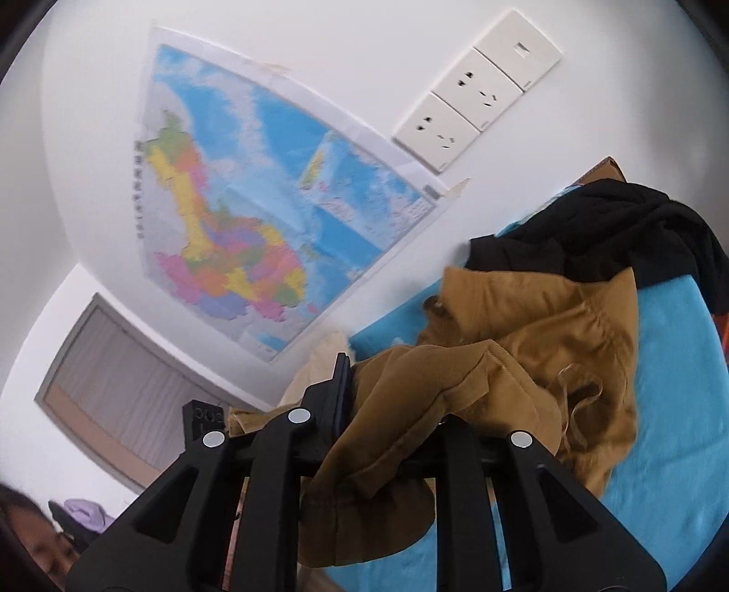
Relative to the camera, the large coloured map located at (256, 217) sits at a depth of four hundred ninety-nine millimetres.
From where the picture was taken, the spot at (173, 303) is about eight hundred ninety-six millimetres away.
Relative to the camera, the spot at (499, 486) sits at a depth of sixty-one millimetres.
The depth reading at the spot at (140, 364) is one thousand two hundred ninety millimetres.
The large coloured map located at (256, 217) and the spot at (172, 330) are one thousand three millimetres apart.
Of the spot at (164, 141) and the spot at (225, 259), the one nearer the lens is the spot at (164, 141).
